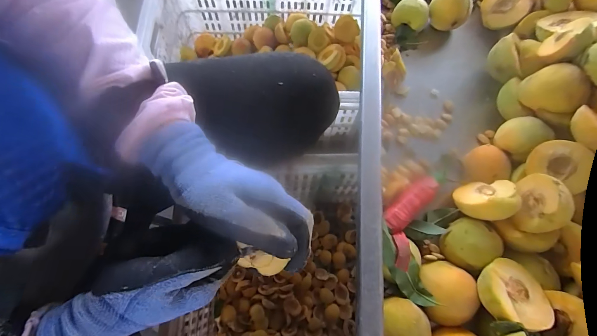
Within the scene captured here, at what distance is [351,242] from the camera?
71.7 cm

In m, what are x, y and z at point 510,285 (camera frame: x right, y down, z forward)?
(0.197, 0.109, 0.270)

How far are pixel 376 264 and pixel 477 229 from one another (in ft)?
0.401

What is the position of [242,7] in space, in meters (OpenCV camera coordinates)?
(-0.150, -0.427, 0.774)

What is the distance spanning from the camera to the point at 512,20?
416 mm

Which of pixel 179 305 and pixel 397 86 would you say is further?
pixel 397 86

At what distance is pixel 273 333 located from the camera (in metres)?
0.616

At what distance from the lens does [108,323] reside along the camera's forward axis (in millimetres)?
206

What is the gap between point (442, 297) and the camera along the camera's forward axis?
28.1 cm

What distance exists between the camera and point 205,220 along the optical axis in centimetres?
21.4

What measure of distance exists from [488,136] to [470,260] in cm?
17.6

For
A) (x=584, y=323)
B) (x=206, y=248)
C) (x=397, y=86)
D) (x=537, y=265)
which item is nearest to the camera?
(x=206, y=248)

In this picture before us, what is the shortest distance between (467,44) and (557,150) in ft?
0.746

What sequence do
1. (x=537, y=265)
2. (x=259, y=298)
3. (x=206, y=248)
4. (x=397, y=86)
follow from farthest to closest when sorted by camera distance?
(x=259, y=298), (x=397, y=86), (x=537, y=265), (x=206, y=248)

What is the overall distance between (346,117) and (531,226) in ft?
1.368

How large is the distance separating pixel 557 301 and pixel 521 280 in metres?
0.031

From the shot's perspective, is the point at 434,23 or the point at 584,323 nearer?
the point at 584,323

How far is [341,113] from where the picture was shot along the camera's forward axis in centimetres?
63.0

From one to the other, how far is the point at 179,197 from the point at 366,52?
282mm

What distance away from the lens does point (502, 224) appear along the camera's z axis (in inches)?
12.16

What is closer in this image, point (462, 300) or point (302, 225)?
point (302, 225)

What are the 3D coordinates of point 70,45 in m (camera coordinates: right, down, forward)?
(-0.176, -0.095, 0.225)

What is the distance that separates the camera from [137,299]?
20.5 centimetres
